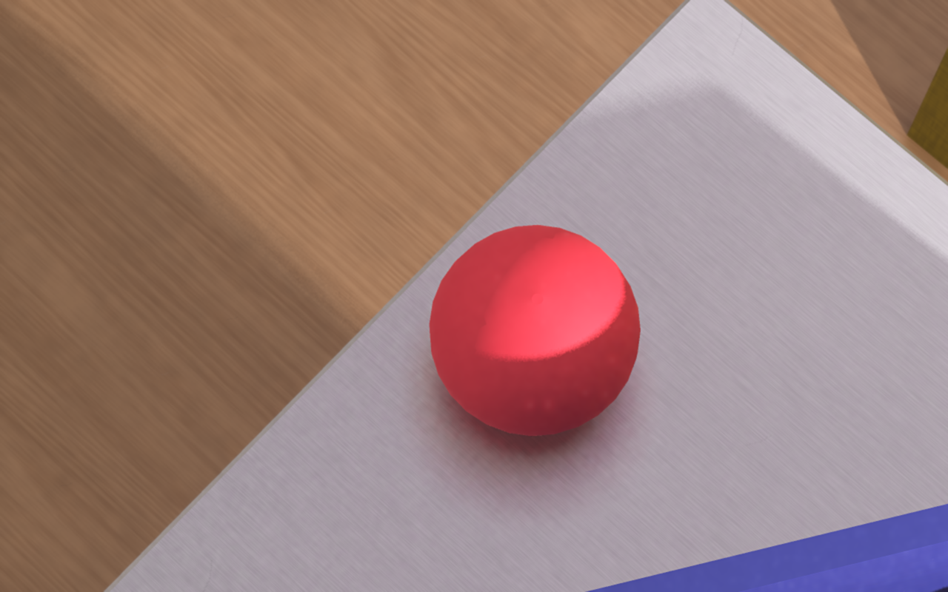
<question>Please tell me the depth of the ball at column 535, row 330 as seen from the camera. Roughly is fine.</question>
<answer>Around 793 millimeters</answer>
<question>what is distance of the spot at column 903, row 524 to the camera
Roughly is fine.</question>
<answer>Around 722 millimeters</answer>
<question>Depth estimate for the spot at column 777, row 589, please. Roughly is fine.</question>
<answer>Around 729 millimeters</answer>
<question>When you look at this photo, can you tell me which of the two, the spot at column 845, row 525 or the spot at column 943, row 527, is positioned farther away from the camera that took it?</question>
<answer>The spot at column 845, row 525</answer>
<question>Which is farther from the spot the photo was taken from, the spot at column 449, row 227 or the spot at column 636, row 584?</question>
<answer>The spot at column 449, row 227</answer>
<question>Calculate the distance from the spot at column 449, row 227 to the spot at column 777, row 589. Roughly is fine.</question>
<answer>Around 1028 millimeters</answer>
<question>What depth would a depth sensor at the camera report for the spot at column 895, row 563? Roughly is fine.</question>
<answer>Around 737 millimeters</answer>
